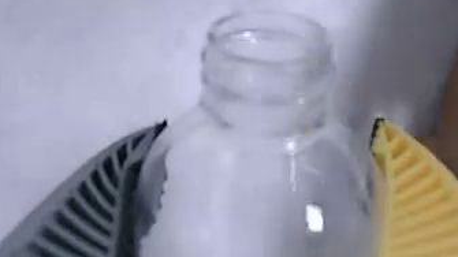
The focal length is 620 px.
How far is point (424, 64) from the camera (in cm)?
20.0
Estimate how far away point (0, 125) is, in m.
0.185
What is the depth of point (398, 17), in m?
0.198
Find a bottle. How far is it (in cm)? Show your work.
Location: (256, 192)
Edges: (137, 194), (372, 194)
Size in the image = 372 - 137 = 235 px
Real size: about 4.1 cm
Depth = focal length * real size / size in the image = 620 * 4.1 / 235 = 10.8 cm
